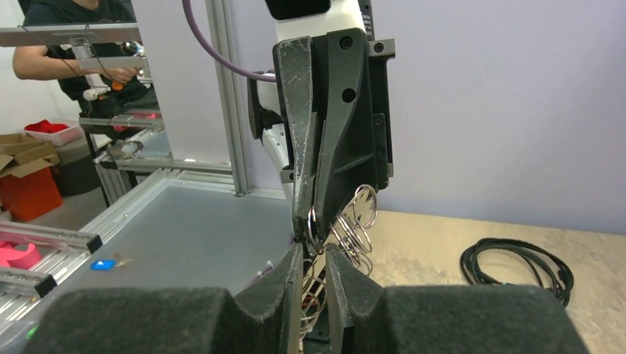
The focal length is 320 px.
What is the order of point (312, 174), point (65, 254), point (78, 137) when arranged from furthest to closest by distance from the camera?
point (78, 137)
point (65, 254)
point (312, 174)

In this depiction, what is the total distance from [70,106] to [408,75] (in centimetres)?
275.1

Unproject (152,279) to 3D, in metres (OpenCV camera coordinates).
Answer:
(-0.301, 0.178, 0.575)

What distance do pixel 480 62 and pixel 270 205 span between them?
0.535 meters

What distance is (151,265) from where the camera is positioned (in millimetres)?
607

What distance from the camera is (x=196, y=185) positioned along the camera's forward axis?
2.820ft

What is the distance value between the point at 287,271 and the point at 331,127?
93mm

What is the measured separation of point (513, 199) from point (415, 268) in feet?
0.981

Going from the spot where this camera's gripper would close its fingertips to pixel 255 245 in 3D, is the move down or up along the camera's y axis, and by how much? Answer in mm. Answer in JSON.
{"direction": "down", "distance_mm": 105}

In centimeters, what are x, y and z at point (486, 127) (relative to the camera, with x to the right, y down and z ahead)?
(33.9, -11.0, 64.7)

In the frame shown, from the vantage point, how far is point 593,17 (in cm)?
52.4

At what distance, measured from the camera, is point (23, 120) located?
2.180m

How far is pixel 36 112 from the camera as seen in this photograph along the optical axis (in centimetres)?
223.7

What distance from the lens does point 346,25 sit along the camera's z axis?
7.76 inches

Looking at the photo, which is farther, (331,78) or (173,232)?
(173,232)

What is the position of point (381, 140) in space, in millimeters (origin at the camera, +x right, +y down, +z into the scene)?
(39, -26, 203)

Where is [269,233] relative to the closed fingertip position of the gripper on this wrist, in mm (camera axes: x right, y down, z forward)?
(-104, 84, 535)

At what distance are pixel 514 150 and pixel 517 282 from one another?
265 mm

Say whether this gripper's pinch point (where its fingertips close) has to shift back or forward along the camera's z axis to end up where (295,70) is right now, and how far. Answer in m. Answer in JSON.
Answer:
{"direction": "forward", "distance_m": 0.040}

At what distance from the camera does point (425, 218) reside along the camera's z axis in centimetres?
72.9

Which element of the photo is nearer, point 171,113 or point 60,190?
point 171,113

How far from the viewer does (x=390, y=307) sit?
0.038 metres

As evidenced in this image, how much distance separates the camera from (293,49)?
0.191 meters

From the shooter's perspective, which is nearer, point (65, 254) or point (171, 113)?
point (65, 254)

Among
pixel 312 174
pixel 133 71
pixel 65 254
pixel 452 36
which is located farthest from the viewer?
pixel 133 71

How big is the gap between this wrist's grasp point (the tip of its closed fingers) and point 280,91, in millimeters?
94

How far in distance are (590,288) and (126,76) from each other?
51.24 inches
